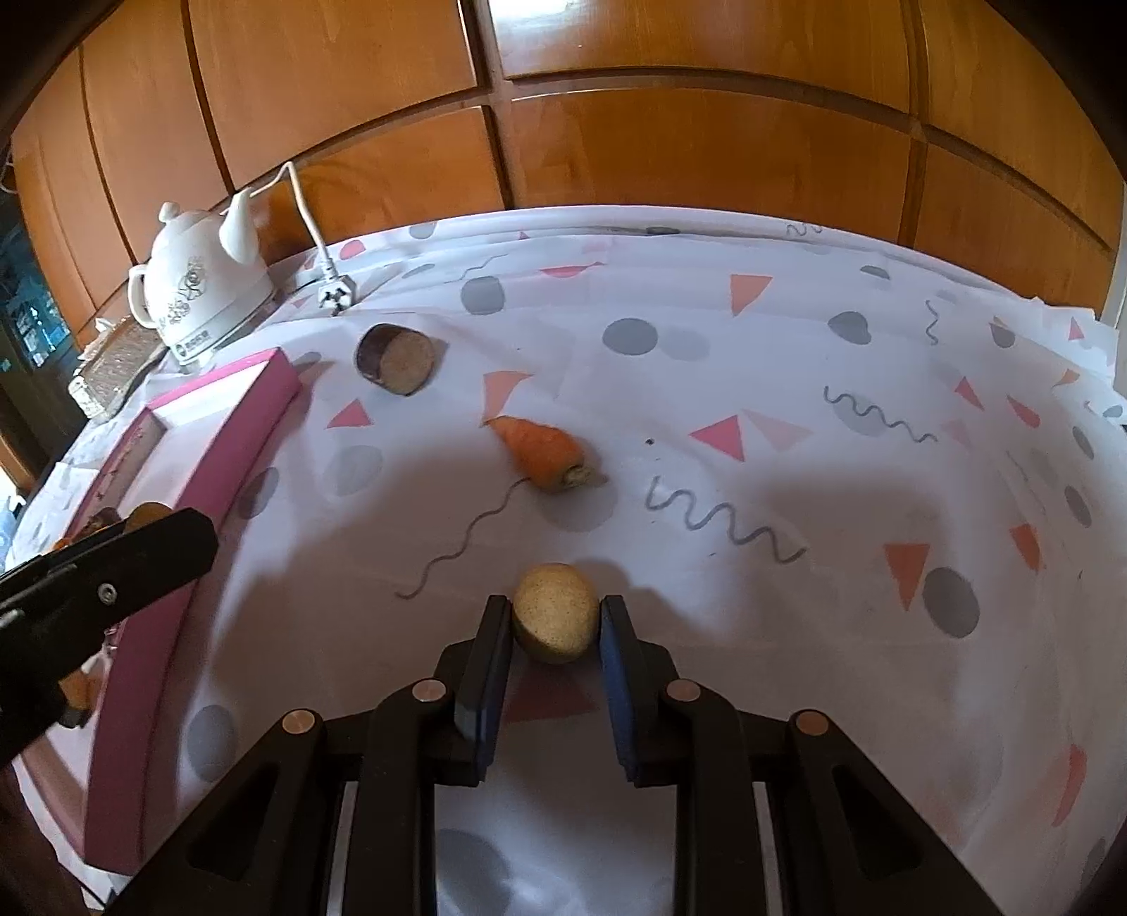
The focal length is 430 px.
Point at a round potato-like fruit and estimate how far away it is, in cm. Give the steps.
Position in the image: (553, 602)
Endpoints: (555, 563), (555, 663)
Size in the image = 663 - 563 = 100 px
True size ≈ 2.7 cm
Distance = focal length · true size / size in the image = 430 · 2.7 / 100 = 11.6 cm
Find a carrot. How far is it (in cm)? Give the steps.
Position in the image: (546, 453)
Endpoints: (517, 466), (565, 431)
Size in the image = √((565 - 517)² + (466 - 431)²) = 59 px
True size ≈ 2.3 cm
Distance = focal length · true size / size in the image = 430 · 2.3 / 59 = 16.8 cm
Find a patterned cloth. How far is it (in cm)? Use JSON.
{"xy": [858, 504], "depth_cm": 14.0}
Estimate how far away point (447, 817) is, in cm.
9.1
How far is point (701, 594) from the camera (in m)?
0.128
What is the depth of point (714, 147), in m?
0.259
